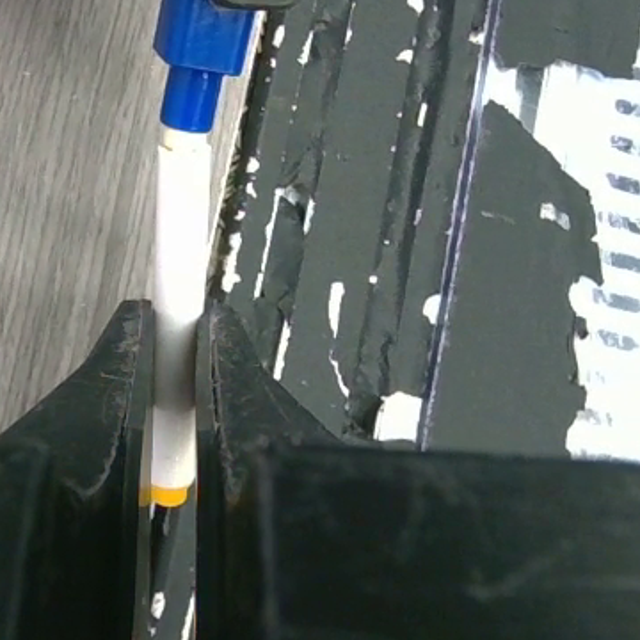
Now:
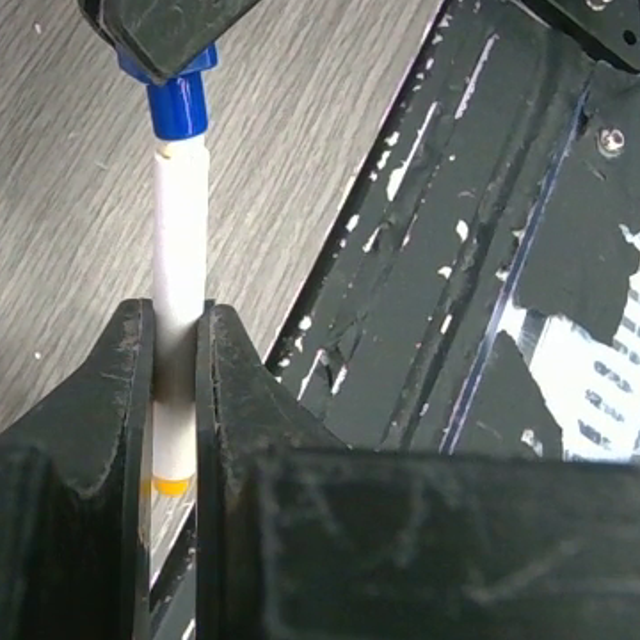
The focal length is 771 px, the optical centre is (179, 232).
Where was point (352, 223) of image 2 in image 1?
[279, 36]
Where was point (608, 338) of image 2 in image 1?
[627, 70]
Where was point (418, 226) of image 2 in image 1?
[360, 14]
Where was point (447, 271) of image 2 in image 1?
[407, 54]
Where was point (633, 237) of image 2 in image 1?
out of view
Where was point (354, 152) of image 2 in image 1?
out of view
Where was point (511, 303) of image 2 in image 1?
[493, 66]
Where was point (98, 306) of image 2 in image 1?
[14, 220]
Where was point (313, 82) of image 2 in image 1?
out of view
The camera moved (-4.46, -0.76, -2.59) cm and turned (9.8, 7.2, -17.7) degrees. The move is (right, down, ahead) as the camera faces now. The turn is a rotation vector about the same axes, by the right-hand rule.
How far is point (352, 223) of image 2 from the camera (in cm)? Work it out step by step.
Match in image 1: (279, 36)
Lens distortion: small
Without the rotation = (279, 36) rotated by (-9.8, -7.2, 17.7) degrees = (214, 195)
Shift in x = 214 - 352 = -138 px
Pixels from centre = 214 - 179 = 35 px
Depth = (focal length × move right - pixels from centre × move ahead) / shift = (771 × (-4.46) - 35 × (-2.59)) / (-138) = (-3438.66 - (-90.65)) / (-138) = -3348.01 / (-138) = 24.3 cm
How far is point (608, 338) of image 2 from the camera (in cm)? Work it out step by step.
Match in image 1: (627, 70)
Lens distortion: small
Without the rotation = (627, 70) rotated by (-9.8, -7.2, 17.7) degrees = (511, 327)
Shift in x = 511 - 608 = -97 px
Pixels from centre = 511 - 179 = 332 px
Depth = (focal length × move right - pixels from centre × move ahead) / shift = (771 × (-4.46) - 332 × (-2.59)) / (-97) = (-3438.66 - (-859.88)) / (-97) = -2578.78 / (-97) = 26.6 cm
